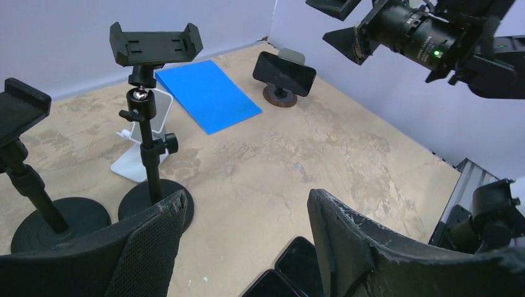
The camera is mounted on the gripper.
Is the direct distance between the phone stand seen at [66, 219] and the gripper's fingertips at most 70 cm? (Y/N)

Y

To reach the phone stand seen at [66, 219] in this image, which way should the black phone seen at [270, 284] go vertically?

Up

In terms of the image's left and right, which way does the black phone go to reach the phone stand seen at [66, 219]?

Left

